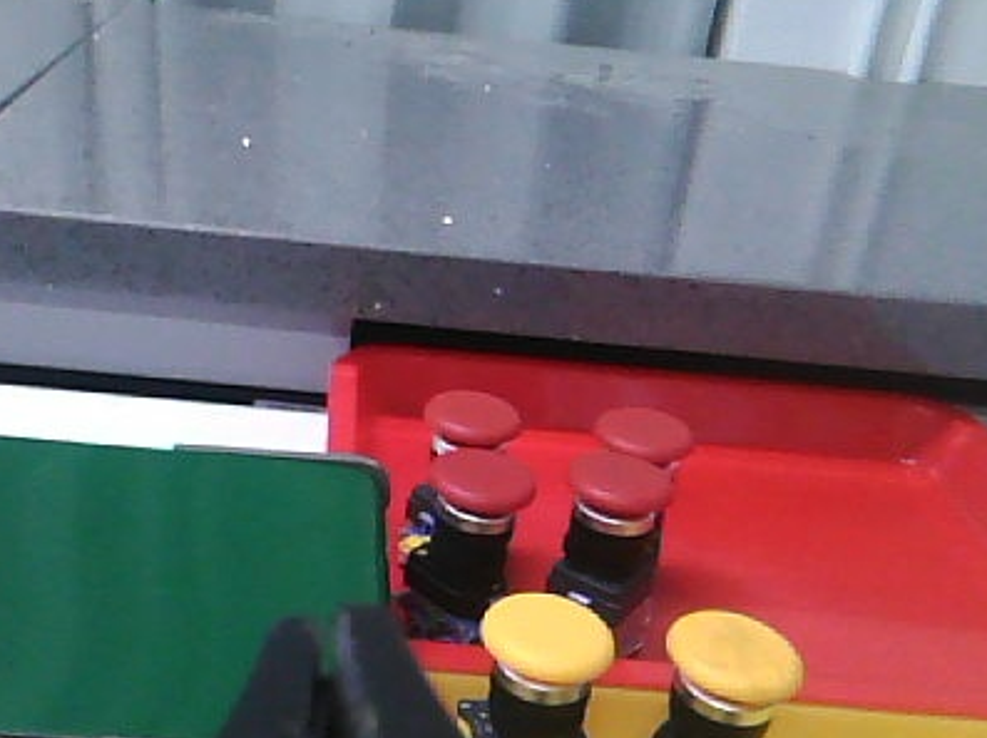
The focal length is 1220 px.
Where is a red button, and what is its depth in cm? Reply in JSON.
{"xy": [483, 483], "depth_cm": 42.4}
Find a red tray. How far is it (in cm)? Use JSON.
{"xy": [863, 520], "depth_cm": 57.2}
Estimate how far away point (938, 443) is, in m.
0.611
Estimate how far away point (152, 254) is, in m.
0.588
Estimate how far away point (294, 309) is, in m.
0.600
